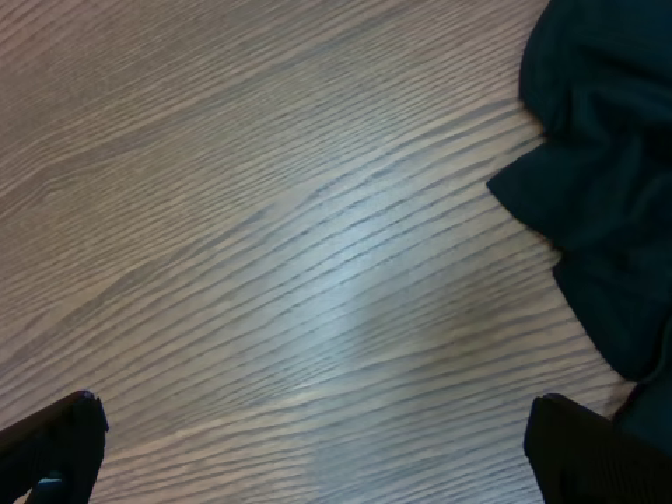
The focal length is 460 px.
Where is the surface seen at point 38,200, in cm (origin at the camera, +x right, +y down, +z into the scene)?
(-23.0, -4.0, 33.9)

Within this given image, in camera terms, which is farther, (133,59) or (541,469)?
(133,59)

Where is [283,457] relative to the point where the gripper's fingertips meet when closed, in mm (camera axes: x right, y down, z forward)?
(-31, 105, 213)

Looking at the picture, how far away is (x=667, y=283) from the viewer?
254 mm

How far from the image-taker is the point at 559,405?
3.42 inches

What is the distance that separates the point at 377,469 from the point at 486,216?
0.18 m

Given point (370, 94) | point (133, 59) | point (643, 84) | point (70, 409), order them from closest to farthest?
point (70, 409) → point (643, 84) → point (370, 94) → point (133, 59)

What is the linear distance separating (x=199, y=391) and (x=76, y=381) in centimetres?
10.1

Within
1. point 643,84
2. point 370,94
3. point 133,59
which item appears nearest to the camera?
point 643,84

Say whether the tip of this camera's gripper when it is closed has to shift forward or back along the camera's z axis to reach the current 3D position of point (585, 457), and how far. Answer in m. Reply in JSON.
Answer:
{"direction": "back", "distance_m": 0.017}

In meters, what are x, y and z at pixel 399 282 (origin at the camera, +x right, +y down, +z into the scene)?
(0.041, 0.019, 0.296)

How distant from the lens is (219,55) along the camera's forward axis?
31.7cm

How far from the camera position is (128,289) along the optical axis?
32.7cm

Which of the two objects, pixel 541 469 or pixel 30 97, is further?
pixel 30 97

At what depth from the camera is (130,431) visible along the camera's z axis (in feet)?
1.07

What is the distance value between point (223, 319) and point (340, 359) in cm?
8.6

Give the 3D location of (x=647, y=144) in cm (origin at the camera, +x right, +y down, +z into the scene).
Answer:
(16.7, -5.8, 25.0)

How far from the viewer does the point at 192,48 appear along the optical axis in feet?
1.05

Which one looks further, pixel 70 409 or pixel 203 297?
pixel 203 297

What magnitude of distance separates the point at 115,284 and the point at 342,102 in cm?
21.0

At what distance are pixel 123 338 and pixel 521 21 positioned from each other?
0.34 meters

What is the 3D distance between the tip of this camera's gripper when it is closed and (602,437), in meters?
0.05

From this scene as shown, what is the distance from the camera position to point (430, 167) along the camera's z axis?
0.29 meters

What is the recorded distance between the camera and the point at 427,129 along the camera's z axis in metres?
0.29

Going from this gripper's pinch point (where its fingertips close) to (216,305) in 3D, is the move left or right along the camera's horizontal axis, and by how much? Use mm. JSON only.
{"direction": "left", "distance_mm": 80}

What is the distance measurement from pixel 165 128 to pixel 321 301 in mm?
168

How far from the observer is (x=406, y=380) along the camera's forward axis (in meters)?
0.29
